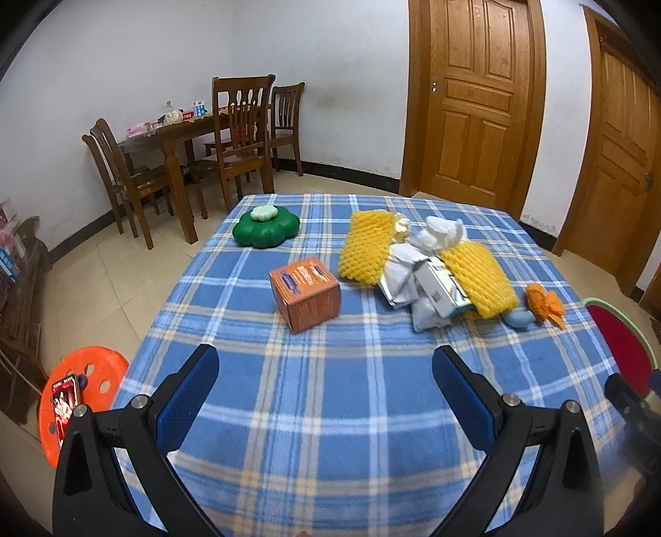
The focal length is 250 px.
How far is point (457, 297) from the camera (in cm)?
19.5
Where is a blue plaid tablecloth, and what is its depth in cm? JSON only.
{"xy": [331, 405], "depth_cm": 17.2}
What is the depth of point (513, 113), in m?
1.173
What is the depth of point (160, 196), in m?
2.058
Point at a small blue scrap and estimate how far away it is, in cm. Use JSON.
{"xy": [519, 319], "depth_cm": 20.6}
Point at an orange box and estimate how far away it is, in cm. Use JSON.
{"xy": [306, 293], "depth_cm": 20.6}
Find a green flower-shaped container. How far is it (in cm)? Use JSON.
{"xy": [265, 227], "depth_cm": 32.5}
